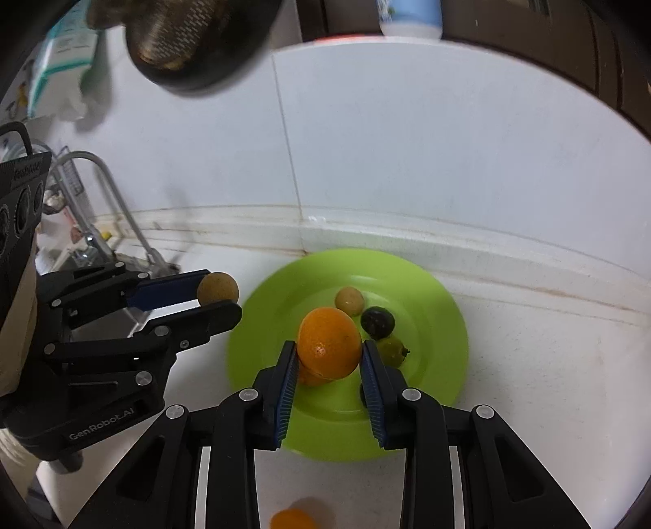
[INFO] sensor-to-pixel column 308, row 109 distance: 19.7 cm
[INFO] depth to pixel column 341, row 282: 26.8 cm
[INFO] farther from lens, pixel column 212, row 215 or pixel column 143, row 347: pixel column 212, row 215
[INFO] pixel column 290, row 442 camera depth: 15.4 cm
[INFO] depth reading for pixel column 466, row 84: 13.5 cm
